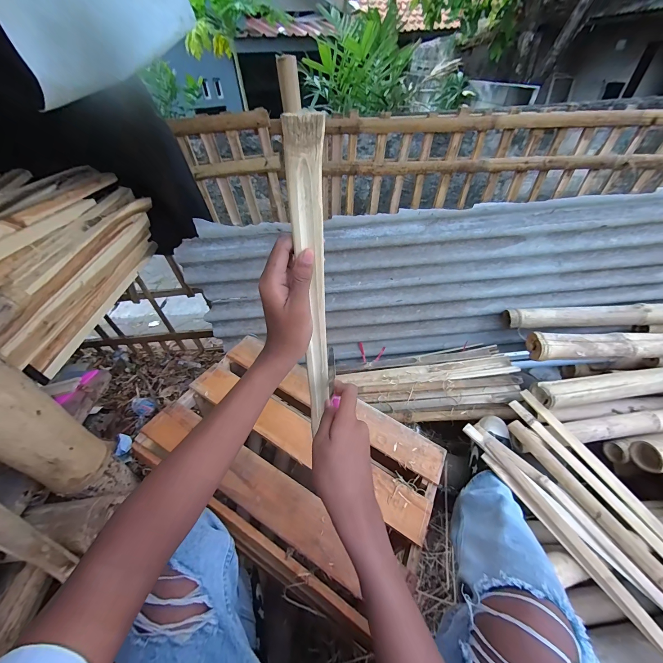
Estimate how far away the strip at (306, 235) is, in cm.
32.2
